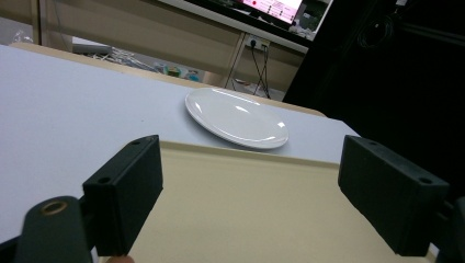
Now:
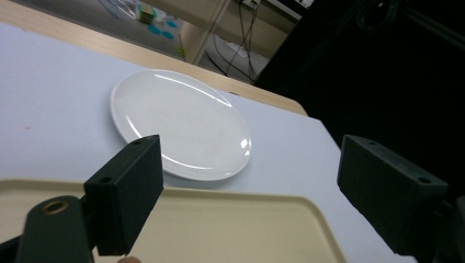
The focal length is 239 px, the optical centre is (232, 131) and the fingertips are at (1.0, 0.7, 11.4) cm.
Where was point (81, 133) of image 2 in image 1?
[172, 123]
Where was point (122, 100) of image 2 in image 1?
[192, 105]
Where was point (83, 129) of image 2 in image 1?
[173, 121]
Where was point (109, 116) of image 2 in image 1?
[187, 114]
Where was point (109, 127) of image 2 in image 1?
[188, 120]
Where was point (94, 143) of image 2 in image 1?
[181, 128]
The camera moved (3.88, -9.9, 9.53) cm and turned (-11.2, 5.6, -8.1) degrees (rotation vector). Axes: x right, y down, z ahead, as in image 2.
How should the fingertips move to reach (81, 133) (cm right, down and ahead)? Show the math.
In image 1: (172, 123)
Lens distortion: small
Without the rotation = (172, 123) rotated by (11.2, -5.6, 8.1) degrees = (150, 64)
Parallax in x = 150 - 81 = 69 px
Pixels from centre = 150 - 232 = -82 px
Depth = (focal length × move right - pixels from centre × move ahead) / parallax = (239 × 3.88 - (-82) × 9.53) / 69 = (927.32 - (-781.46)) / 69 = 1708.78 / 69 = 24.8 cm
Right of the camera ≈ -15.8 cm
Down from the camera ≈ 0.1 cm
From the fingertips = (right, down, depth) - fingertips = (-15.8, 0.1, 24.8) - (1.0, 0.7, 11.4) = (-16.8, -0.6, 13.4) cm
Between the fingers? no
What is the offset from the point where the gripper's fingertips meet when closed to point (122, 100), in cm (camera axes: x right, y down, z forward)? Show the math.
In image 1: (192, 105)
Lens distortion: small
Without the rotation = (192, 105) rotated by (11.2, -5.6, 8.1) degrees = (173, 47)
Parallax in y = 47 - 100 = -53 px
Pixels from centre = 47 - 131 = -84 px
Depth = (focal length × move down - pixels from centre × move ahead) / parallax = (239 × (-9.9) - (-84) × 9.53) / (-53) = (-2366.1 - (-800.52)) / (-53) = -1565.58 / (-53) = 29.5 cm
Right of the camera ≈ -13.8 cm
Down from the camera ≈ -3.9 cm
From the fingertips = (right, down, depth) - fingertips = (-13.8, -3.9, 29.5) - (1.0, 0.7, 11.4) = (-14.8, -4.6, 18.1) cm
Between the fingers? no
